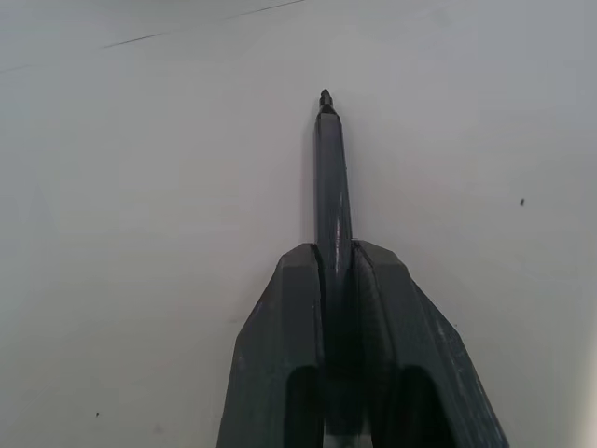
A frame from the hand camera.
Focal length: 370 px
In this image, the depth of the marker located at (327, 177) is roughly 0.104 metres.
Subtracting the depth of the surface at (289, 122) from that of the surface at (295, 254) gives -0.040 metres.
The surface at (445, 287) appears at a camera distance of 0.090 metres.
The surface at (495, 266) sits 0.093 metres from the camera.
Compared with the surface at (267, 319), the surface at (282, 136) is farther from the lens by 0.055 metres.
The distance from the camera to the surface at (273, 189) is 0.110 metres.
